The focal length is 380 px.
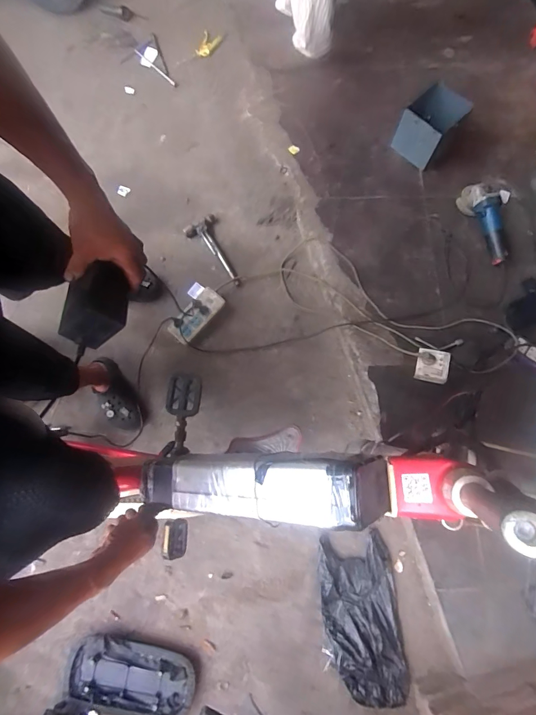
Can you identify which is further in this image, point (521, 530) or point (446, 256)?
point (446, 256)

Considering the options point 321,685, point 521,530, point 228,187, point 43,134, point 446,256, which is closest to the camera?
point 521,530

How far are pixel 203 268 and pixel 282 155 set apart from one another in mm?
499

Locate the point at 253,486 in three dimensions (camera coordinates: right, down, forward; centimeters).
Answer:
(-2.0, 17.3, 50.5)

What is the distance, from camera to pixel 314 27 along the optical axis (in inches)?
48.02

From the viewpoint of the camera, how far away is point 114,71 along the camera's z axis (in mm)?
1482

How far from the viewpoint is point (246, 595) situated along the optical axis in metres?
1.02

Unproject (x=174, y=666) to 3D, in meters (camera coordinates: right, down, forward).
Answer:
(-0.236, 0.785, 0.955)

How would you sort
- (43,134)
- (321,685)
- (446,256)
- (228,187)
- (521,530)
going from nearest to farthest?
1. (521,530)
2. (43,134)
3. (321,685)
4. (446,256)
5. (228,187)

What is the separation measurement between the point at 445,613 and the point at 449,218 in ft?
3.84

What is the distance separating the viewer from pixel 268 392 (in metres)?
1.18

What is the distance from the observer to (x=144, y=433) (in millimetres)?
1149

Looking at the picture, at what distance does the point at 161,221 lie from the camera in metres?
1.30

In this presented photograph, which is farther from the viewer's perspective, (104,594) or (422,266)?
(422,266)

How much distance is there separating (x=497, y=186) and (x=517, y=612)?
128.5 cm

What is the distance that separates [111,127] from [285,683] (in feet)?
6.20

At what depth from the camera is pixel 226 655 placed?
99.1 cm

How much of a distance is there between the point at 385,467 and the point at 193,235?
41.57 inches

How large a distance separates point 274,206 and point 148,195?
1.462 ft

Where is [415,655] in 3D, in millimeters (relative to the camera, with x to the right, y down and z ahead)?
(387, 781, 985)

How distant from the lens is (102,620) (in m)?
1.01

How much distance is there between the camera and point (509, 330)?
1136 millimetres

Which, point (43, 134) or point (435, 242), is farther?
point (435, 242)
